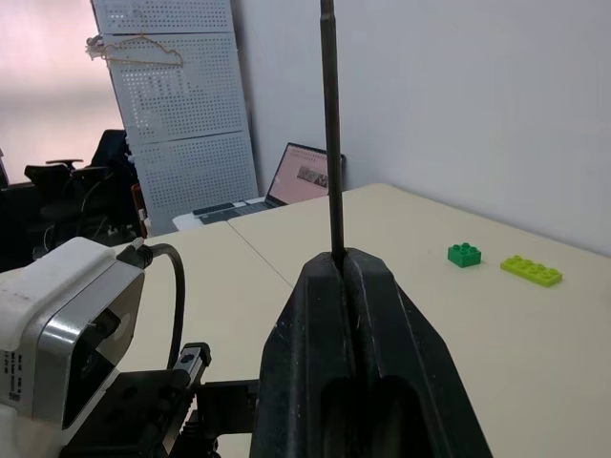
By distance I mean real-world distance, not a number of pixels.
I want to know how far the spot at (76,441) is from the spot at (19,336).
0.053 meters
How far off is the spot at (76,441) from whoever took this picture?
0.124 meters
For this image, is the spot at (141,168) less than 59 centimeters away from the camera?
no
